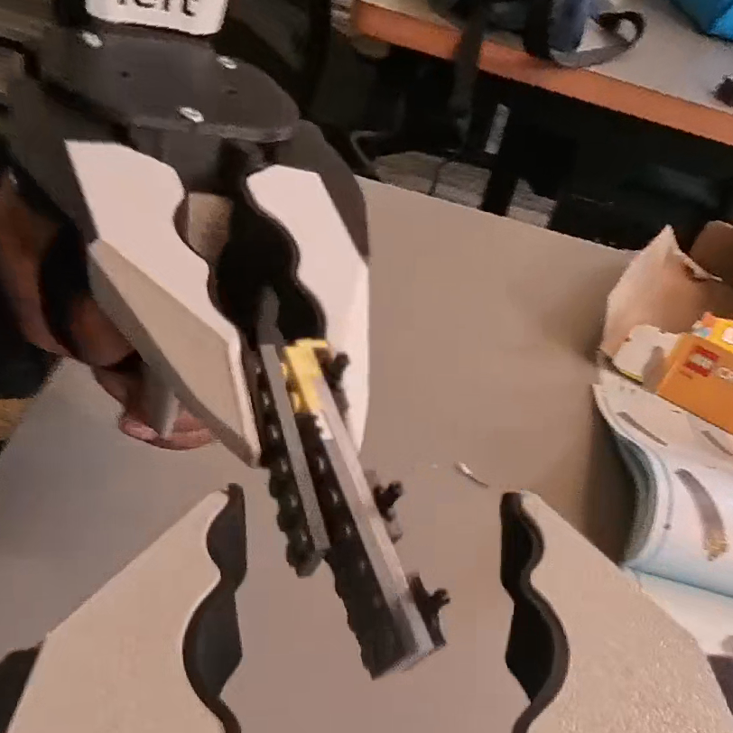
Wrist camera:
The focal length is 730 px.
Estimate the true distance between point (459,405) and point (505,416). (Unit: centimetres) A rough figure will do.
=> Approximately 3 centimetres.
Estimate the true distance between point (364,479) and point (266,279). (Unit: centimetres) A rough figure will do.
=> Approximately 9 centimetres.
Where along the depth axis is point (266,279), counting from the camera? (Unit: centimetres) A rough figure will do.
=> Maybe 22 centimetres.
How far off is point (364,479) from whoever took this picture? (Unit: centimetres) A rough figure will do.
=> It's about 15 centimetres away.
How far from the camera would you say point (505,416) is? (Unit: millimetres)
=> Close to 416 millimetres.
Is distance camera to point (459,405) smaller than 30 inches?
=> Yes.
